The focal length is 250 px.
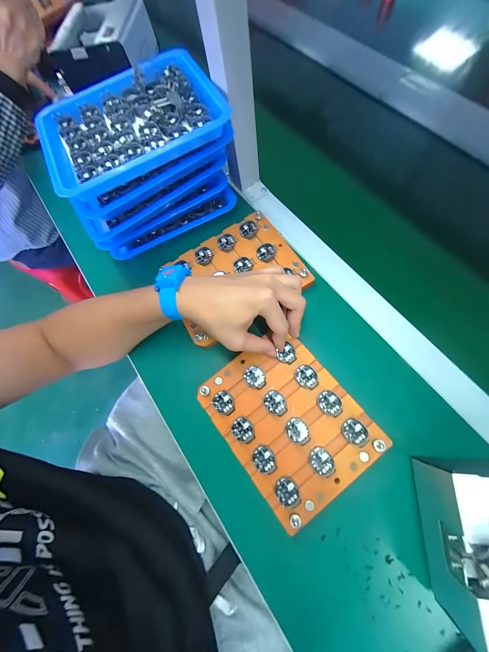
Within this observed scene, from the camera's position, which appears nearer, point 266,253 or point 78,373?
point 266,253

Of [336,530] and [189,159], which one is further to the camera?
[189,159]

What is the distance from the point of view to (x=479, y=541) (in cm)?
19.8

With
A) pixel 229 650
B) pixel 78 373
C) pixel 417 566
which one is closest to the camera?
pixel 417 566

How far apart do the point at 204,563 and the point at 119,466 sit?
18.6 centimetres

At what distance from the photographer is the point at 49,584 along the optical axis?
19.4 cm

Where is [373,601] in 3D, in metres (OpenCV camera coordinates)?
(0.129, 0.274, 0.253)

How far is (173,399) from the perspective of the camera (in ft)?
1.336

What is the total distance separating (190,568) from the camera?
312mm

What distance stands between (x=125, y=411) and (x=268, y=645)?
15.05 inches

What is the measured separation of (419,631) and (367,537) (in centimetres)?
8.3

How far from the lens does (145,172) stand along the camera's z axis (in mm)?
308

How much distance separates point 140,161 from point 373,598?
0.521 meters

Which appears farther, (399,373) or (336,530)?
(399,373)

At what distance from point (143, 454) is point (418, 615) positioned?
0.378m

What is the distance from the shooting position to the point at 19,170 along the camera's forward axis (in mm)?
557

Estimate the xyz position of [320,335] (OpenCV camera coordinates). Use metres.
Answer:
(0.108, 0.013, 0.363)

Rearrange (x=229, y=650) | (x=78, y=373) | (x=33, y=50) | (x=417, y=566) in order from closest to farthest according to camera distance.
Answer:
(x=417, y=566), (x=229, y=650), (x=33, y=50), (x=78, y=373)

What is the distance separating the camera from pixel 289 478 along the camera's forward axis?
28.2cm

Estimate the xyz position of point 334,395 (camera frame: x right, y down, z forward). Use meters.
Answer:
(0.107, 0.082, 0.302)

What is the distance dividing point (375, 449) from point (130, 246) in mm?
442

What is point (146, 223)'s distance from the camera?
0.375 m

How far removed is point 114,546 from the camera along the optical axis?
0.827 feet
